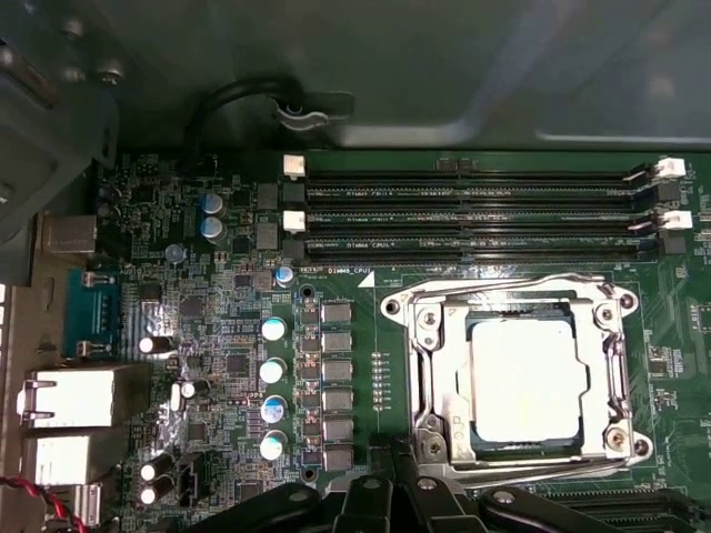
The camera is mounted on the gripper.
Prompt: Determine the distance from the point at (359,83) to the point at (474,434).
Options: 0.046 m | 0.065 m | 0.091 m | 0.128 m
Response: 0.128 m

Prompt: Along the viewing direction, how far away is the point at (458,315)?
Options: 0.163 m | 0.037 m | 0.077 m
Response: 0.163 m

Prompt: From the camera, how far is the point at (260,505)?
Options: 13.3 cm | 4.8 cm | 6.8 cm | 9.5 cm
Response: 9.5 cm

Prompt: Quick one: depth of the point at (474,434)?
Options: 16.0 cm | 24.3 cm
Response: 16.0 cm

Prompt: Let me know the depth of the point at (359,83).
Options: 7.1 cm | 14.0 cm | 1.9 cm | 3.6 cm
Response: 14.0 cm

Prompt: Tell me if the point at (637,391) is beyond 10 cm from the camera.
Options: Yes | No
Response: Yes

